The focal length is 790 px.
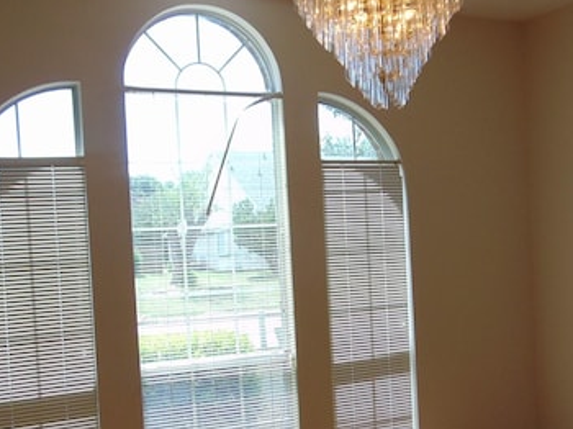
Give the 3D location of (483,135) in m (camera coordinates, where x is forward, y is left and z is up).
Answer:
(4.88, -1.22, 0.49)

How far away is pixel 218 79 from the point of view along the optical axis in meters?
4.30

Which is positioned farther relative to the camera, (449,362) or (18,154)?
(449,362)

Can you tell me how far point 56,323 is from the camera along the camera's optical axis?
149 inches

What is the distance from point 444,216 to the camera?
471cm

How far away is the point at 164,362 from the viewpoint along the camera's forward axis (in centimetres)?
403

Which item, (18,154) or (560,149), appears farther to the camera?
(560,149)

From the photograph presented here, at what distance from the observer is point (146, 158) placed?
13.4 feet

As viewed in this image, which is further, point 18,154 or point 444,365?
point 444,365

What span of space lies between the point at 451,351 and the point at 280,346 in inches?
43.3

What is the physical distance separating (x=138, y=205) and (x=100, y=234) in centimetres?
26

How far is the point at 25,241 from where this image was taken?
148 inches

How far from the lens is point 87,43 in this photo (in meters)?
3.97

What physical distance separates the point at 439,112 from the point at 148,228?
1893 mm

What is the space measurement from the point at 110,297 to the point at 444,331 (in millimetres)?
1986

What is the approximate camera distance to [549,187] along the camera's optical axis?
15.9 ft

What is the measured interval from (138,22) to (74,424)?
2.01m

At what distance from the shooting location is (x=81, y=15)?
13.0 feet

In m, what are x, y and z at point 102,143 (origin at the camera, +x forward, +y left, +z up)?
(3.96, 0.90, 0.34)

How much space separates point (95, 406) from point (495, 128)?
289 cm

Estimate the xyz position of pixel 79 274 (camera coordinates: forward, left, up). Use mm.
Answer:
(3854, 998, -292)
